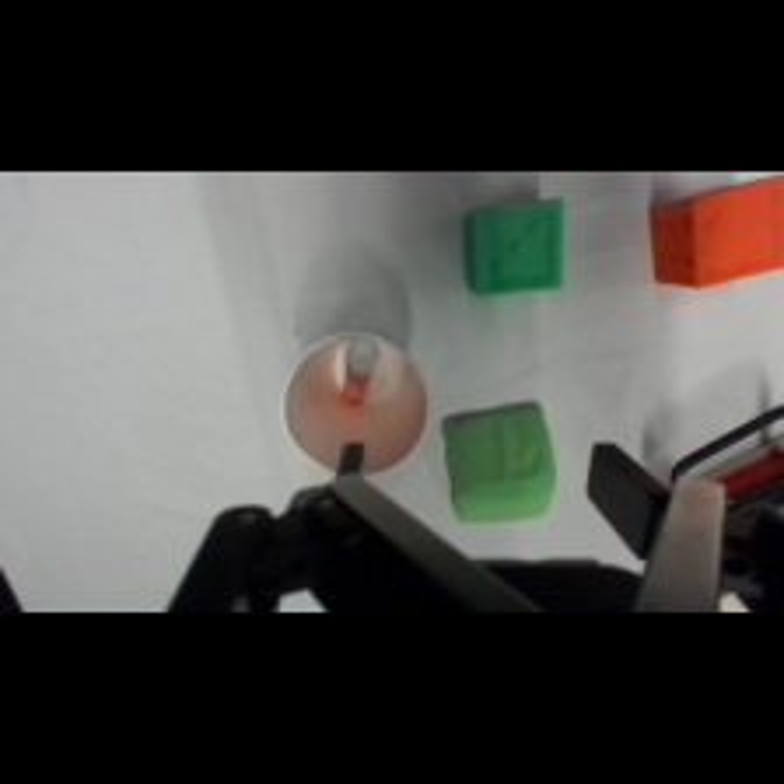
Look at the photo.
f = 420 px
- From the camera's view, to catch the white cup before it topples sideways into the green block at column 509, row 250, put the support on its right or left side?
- Right
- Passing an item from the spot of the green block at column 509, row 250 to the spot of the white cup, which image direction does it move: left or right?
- Left
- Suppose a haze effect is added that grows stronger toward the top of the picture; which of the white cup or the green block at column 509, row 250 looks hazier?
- The green block
